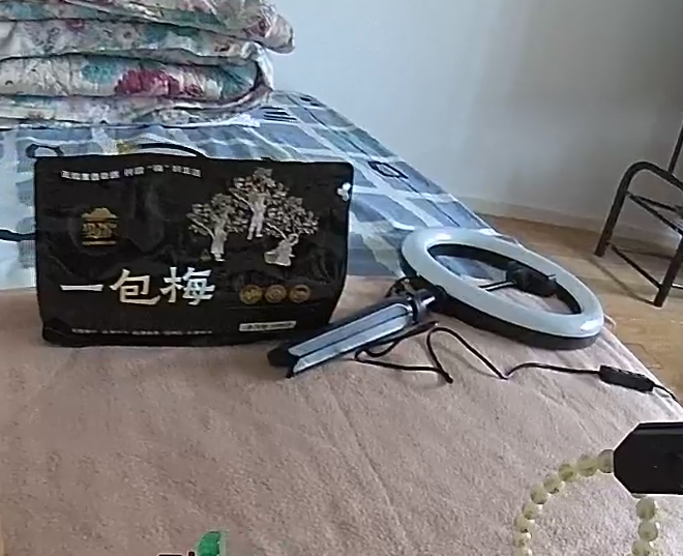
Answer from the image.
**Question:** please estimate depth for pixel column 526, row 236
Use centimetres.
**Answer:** roughly 207.9 cm

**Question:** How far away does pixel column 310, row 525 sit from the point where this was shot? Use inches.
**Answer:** roughly 14.2 in

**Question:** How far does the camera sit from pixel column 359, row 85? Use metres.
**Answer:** roughly 1.776 m

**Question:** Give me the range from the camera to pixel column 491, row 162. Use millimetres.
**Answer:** roughly 2081 mm

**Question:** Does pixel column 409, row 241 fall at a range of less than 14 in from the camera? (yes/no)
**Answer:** no

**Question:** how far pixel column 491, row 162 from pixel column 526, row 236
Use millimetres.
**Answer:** roughly 266 mm

